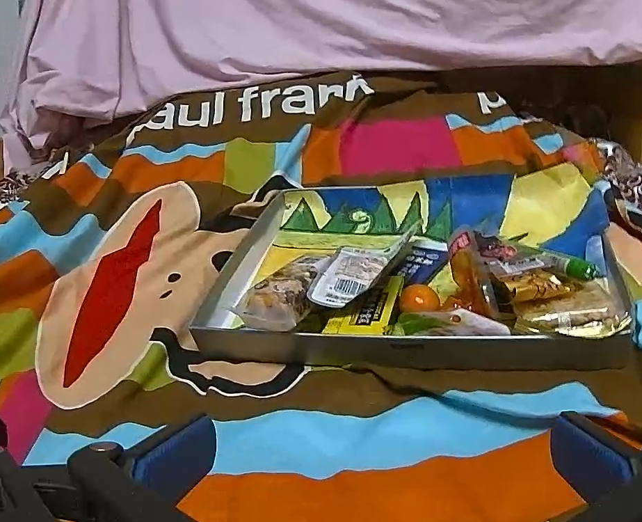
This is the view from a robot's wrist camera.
Please compute the straight-line distance between the surface at (102, 62) and the metal tray seen at (412, 351). I need it in centimetres. No need to be exact. Don't use digits.

Eighty-one centimetres

How far is the striped bedspread seen at (378, 438) from me, looking through this camera? I need it in centimetres. No need to be exact. Don't use digits.

Twenty-nine centimetres

Give me the depth of the surface at (164, 218). I need it in centimetres. No need to be exact. Don't use digits.

Fifty-six centimetres

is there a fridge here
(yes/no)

No

Given the surface at (257, 218) and the surface at (394, 44), return the one closer to the camera.

The surface at (257, 218)

